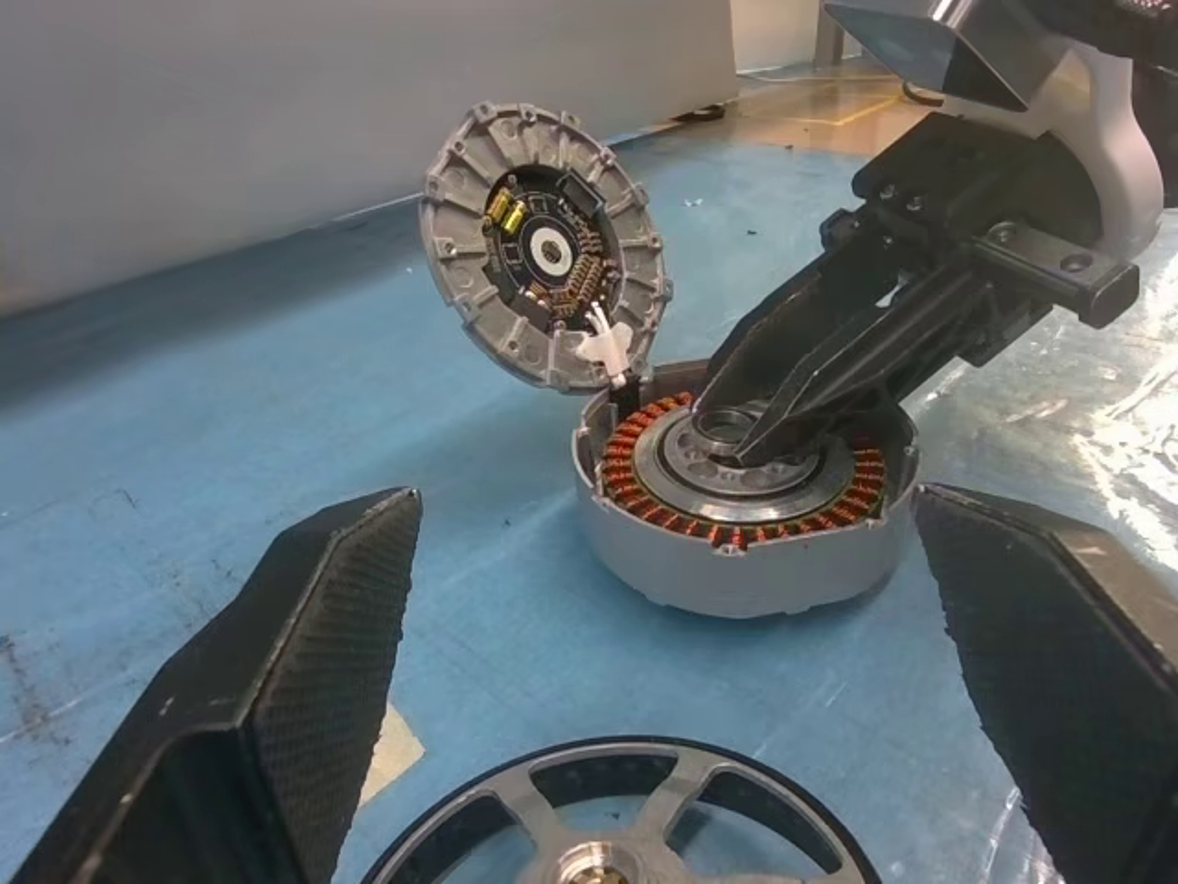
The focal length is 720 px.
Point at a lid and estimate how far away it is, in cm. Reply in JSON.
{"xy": [542, 238], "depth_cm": 22.8}
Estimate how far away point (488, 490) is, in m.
0.254
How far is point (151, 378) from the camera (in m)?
0.361
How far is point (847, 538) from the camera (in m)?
0.172
